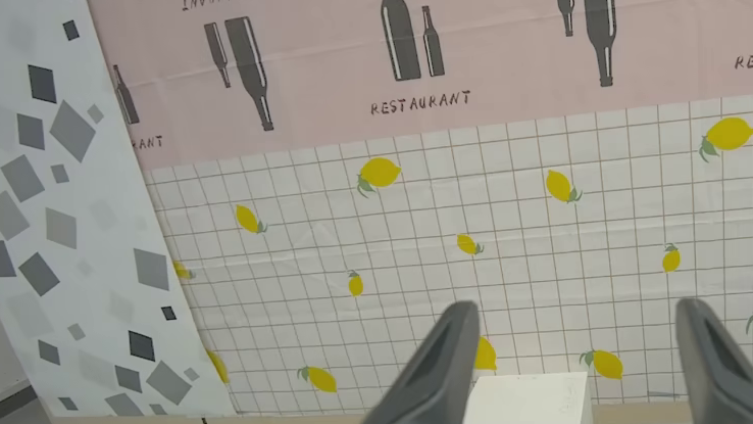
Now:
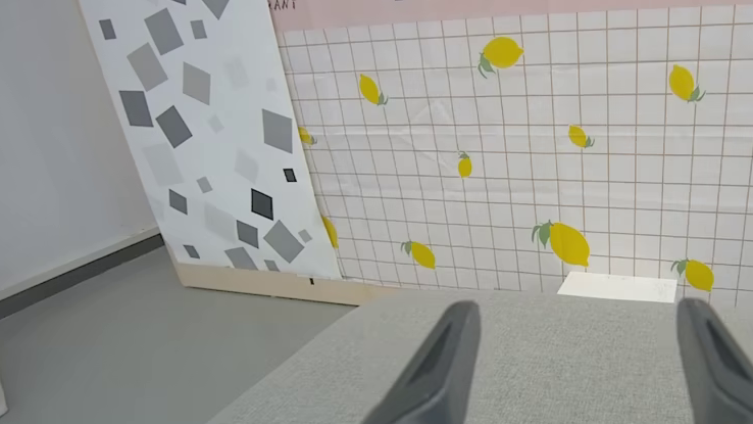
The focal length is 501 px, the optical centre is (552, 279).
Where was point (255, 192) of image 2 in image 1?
[133, 334]
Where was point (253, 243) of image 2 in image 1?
[135, 388]
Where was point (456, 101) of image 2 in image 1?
[339, 222]
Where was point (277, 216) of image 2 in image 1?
[158, 356]
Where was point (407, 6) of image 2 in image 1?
[278, 136]
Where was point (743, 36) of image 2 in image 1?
[607, 139]
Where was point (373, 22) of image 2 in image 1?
[244, 154]
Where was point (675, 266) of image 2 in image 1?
[583, 358]
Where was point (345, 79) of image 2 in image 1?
[220, 210]
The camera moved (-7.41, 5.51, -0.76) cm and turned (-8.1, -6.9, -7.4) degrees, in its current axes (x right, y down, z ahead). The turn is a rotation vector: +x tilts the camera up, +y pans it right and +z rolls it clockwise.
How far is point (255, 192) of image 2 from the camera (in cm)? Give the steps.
In image 1: (133, 334)
Lens distortion: too large to triangulate
Estimated depth: about 117.7 cm
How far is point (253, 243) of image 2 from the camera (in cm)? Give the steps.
In image 1: (135, 388)
Lens distortion: too large to triangulate
Estimated depth: about 125.8 cm
